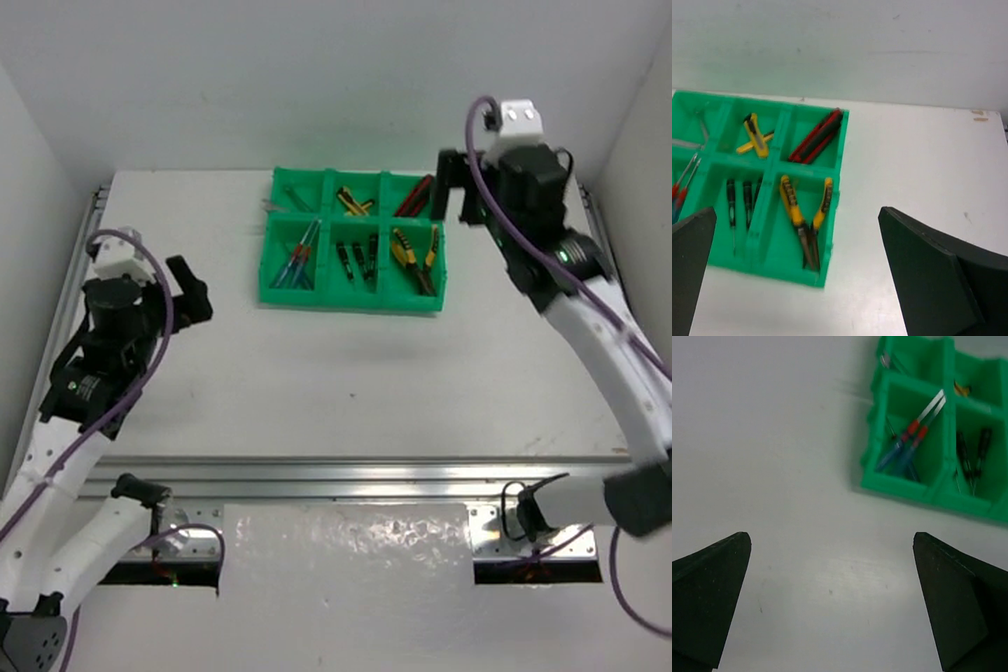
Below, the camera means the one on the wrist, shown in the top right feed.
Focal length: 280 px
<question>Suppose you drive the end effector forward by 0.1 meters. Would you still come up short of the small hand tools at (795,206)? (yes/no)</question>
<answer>yes</answer>
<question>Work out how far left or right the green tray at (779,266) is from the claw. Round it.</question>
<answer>left 3 centimeters</answer>
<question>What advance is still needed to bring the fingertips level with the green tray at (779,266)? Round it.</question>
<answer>10 centimeters</answer>
